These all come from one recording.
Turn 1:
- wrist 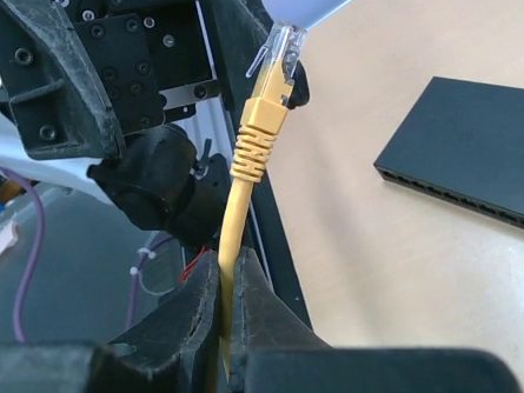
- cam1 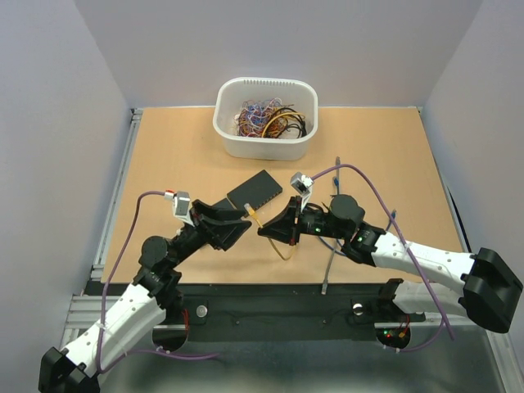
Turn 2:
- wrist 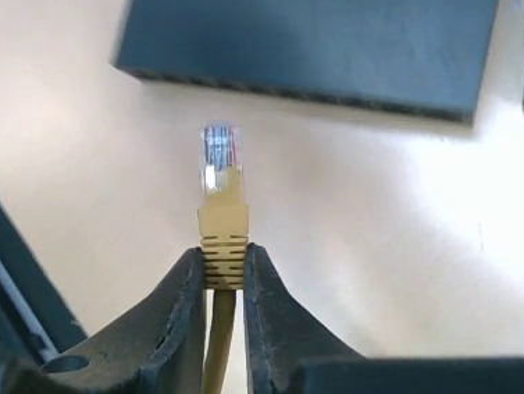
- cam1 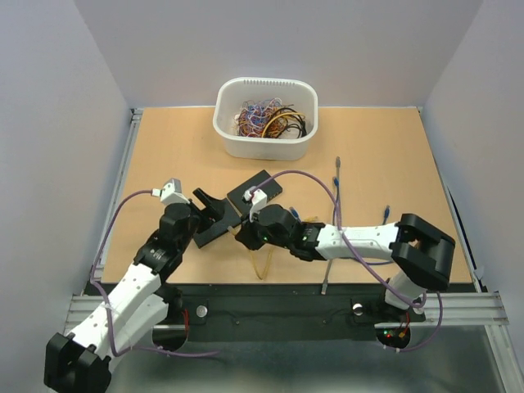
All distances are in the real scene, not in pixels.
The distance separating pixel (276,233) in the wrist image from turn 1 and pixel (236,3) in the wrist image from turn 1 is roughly 306 mm.
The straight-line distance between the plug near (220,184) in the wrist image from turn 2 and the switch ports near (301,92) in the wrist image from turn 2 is 95 mm.
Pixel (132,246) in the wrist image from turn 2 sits 264 mm from the camera.
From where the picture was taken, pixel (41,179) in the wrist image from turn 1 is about 450 mm away.
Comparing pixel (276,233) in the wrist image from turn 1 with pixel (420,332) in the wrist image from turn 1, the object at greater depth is pixel (276,233) in the wrist image from turn 1.
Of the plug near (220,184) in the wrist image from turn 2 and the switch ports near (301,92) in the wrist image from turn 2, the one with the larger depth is the switch ports.
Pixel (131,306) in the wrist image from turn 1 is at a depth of 497 mm.
